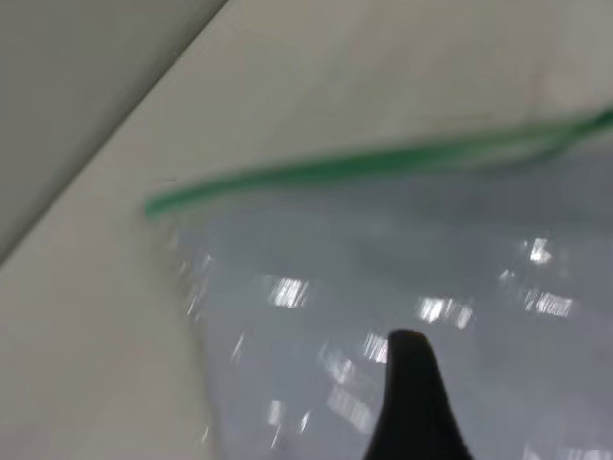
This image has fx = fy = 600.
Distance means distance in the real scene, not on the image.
(1) how far between pixel (581,436) and pixel (362,353)
Tell me briefly.
Solution: That's roughly 135 millimetres.
(2) Quick sanity check: pixel (362,353) more than 300 millimetres out from the camera? Write 1 for yes and 0 for no.
Solution: 1
(3) Estimate the real-world distance between pixel (56,240) and pixel (500,418). Tell me briefly.
Solution: The distance is about 313 millimetres.
(4) depth of pixel (581,436)
Tell me briefly.
Solution: Depth: 355 millimetres.
(5) Compute the depth of pixel (56,240) in camera coordinates. Tell me briefly.
Solution: Approximately 420 millimetres.
(6) Between pixel (143,430) and pixel (191,89), how far is it? Tell me briefly.
Solution: They're about 253 millimetres apart.
(7) How far away does pixel (343,228) sit from the point where this was shot? Tell me briefly.
Solution: That's 416 millimetres.
(8) Say the depth of pixel (143,430). Tell me briefly.
Solution: The depth is 369 millimetres.
